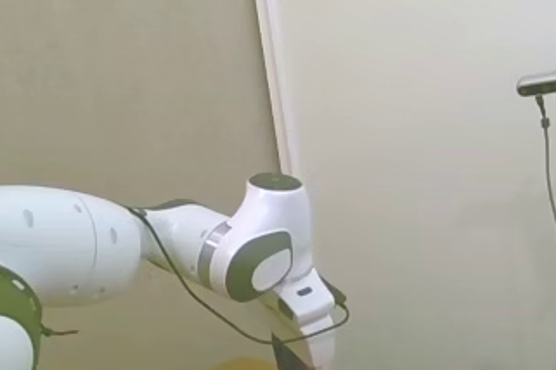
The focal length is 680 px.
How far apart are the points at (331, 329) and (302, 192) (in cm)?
19.2
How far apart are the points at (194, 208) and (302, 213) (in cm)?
13.7
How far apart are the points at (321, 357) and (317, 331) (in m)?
0.04
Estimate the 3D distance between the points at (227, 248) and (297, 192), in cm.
11.9
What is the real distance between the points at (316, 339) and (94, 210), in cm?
38.7
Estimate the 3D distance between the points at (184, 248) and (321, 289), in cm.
19.5
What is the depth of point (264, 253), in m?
0.81
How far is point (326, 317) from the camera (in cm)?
92.1
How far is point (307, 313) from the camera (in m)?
0.89
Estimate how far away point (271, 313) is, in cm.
98.8
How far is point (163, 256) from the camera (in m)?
0.85
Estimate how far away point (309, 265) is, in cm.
92.3
